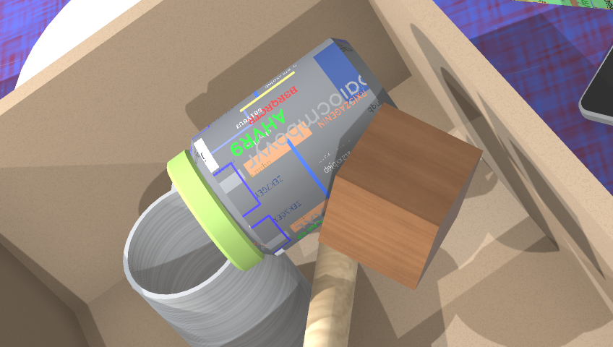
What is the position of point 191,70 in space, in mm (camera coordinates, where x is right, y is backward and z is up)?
(-70, -857, 63)

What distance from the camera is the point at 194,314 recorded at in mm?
782

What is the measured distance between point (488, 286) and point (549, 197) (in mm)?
130

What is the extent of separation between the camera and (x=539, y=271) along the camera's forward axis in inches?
31.60

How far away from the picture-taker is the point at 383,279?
84.7cm

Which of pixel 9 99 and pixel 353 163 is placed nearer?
pixel 353 163

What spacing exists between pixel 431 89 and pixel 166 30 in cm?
16.9

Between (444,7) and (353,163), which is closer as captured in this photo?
(353,163)

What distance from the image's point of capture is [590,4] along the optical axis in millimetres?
905

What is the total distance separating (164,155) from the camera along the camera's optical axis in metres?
0.889

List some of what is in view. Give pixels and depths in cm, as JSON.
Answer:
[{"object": "jar", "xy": [278, 154], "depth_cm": 70.4}, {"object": "mug", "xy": [223, 299], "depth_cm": 77.7}]

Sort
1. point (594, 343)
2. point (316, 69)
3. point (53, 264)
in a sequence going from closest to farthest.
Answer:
point (316, 69) < point (594, 343) < point (53, 264)

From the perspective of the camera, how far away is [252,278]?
30.88 inches

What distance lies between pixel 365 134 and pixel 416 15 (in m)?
0.093

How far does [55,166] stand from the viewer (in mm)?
859

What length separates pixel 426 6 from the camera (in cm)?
72.2

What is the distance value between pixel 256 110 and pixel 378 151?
0.088m

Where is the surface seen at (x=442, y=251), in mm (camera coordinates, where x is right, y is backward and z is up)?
(81, -840, -47)
